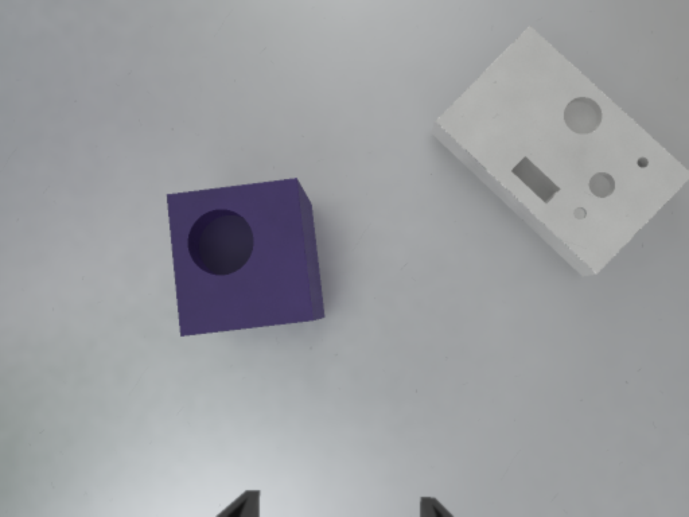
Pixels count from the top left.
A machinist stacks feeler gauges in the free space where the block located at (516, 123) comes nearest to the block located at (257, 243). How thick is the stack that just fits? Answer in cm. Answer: 8.3 centimetres
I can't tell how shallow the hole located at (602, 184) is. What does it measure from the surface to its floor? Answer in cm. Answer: 0.7 centimetres
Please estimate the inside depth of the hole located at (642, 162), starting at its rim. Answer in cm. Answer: 0.8 centimetres
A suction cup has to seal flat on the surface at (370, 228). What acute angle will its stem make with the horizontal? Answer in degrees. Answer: 90 degrees
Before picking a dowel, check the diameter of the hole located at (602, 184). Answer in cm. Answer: 1.4 centimetres
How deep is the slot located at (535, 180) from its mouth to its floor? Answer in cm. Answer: 1.6 centimetres
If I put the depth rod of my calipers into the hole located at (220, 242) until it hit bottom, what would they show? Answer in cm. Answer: 2.1 centimetres
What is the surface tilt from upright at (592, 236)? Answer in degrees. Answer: 90 degrees
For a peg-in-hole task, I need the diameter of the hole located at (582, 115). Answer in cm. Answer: 2.1 centimetres
